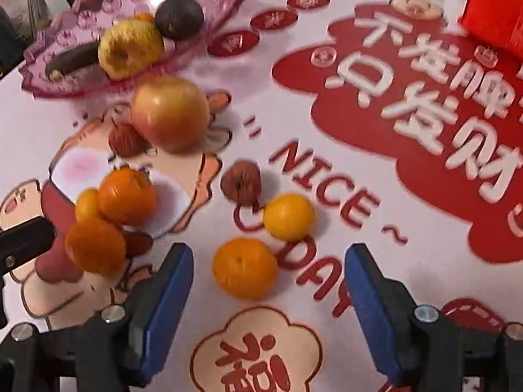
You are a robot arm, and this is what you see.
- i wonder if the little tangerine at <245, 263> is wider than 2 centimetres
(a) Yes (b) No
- a
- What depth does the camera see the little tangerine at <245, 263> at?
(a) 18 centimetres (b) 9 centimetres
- a
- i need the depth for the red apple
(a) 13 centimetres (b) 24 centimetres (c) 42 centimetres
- b
